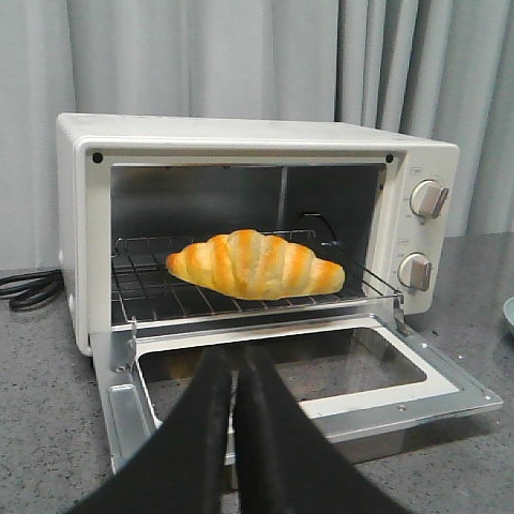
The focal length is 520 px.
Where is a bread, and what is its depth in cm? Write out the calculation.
Pixel: (246, 265)
Opposite edges: (185, 248), (339, 288)
Span in the image = √((339 − 185)² + (288 − 248)²) = 159 px
Physical span ≈ 14.2 cm
Depth = focal length × physical span / span in the image = 520 × 14.2 / 159 = 46.4 cm
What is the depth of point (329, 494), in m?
0.061
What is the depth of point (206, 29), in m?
0.714
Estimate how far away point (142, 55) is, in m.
0.682
